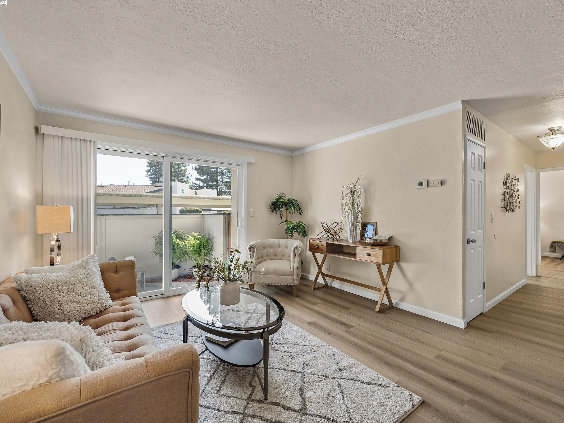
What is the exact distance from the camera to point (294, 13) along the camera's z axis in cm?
167

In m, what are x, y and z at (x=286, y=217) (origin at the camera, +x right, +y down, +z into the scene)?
(0.10, 0.11, 5.34)

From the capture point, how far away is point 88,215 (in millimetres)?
3445

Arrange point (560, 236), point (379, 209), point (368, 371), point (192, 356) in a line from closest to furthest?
1. point (192, 356)
2. point (368, 371)
3. point (379, 209)
4. point (560, 236)

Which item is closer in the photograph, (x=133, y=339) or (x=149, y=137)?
(x=133, y=339)

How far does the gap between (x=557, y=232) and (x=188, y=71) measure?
983cm

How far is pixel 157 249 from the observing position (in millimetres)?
4074

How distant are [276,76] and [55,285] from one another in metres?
2.34

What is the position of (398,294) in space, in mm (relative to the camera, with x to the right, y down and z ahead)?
(1519, 1075, 3588)

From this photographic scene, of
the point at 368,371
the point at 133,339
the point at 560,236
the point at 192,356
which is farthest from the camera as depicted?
the point at 560,236

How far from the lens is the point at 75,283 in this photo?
214 cm

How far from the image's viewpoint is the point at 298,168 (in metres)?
5.32

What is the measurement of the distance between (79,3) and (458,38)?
2.35 m

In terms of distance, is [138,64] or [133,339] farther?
[138,64]

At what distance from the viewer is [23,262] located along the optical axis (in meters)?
2.71

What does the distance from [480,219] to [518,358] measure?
5.07 feet

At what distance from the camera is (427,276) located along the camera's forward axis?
3.27 meters

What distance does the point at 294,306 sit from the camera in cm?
364

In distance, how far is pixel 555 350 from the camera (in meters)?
2.44

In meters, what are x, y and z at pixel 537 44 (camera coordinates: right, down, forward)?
(1.76, -1.15, 1.86)

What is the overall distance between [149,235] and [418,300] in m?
3.67

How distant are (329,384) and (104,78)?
3.13 m

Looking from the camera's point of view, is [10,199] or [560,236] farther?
[560,236]
